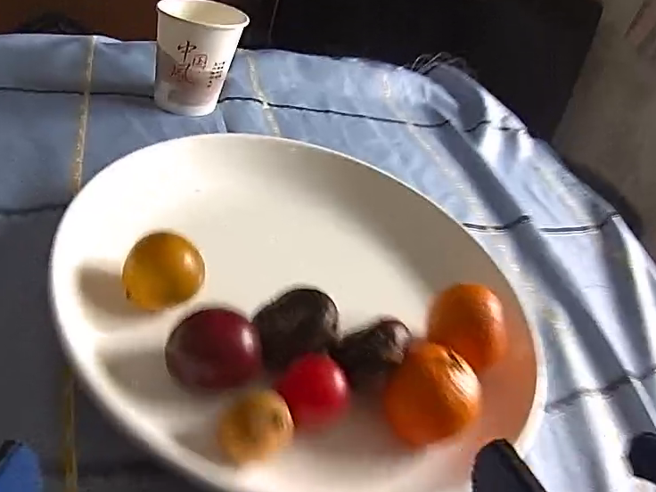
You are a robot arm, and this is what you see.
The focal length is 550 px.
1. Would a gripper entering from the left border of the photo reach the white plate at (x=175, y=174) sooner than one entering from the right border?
Yes
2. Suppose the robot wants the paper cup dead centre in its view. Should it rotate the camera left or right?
Left
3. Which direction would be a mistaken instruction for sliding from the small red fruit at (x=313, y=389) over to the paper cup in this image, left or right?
Right
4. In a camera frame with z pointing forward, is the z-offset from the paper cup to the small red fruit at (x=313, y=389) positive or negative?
Negative
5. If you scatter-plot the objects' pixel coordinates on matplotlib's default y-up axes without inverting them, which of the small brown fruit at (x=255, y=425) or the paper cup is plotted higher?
The small brown fruit
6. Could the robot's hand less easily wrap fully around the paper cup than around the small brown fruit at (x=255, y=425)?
Yes
